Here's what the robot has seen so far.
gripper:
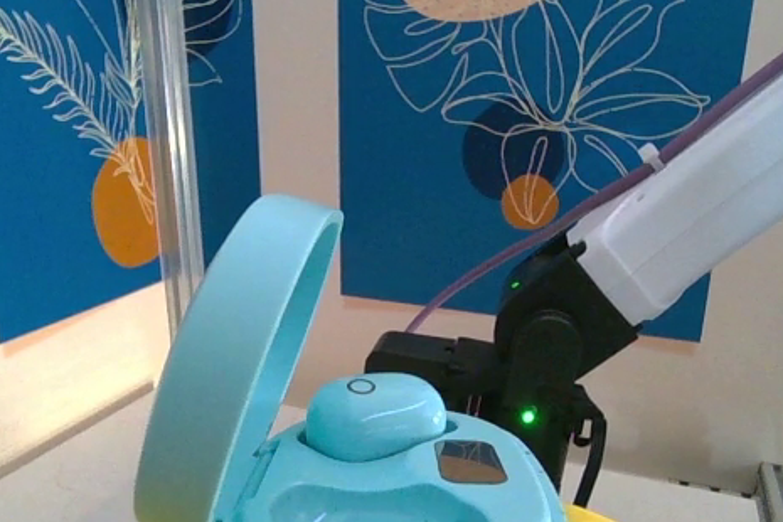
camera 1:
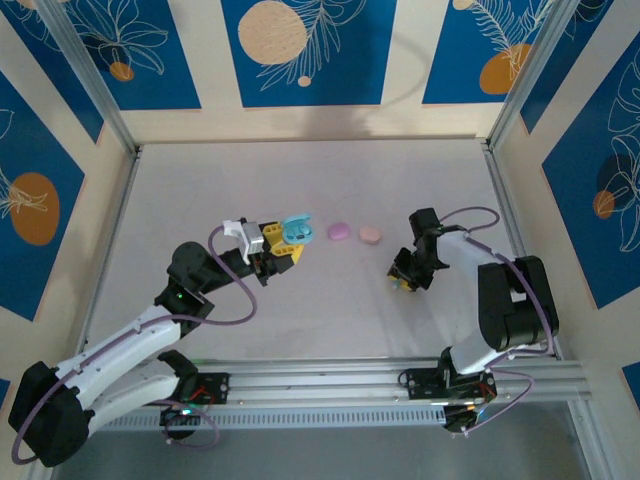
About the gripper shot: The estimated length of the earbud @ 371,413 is 0.02 meters.
